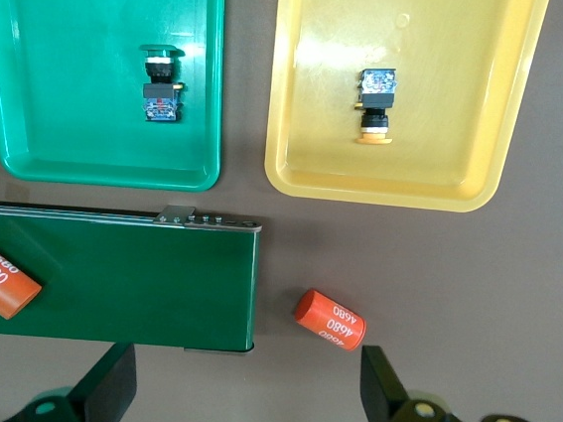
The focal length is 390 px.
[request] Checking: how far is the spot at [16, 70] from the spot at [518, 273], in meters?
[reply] 0.652
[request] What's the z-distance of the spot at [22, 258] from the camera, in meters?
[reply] 0.420
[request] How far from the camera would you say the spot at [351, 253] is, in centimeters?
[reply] 48.8
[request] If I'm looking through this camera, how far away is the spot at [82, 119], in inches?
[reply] 17.4
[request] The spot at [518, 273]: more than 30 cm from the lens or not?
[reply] Yep.
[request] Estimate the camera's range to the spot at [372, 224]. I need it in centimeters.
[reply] 47.7
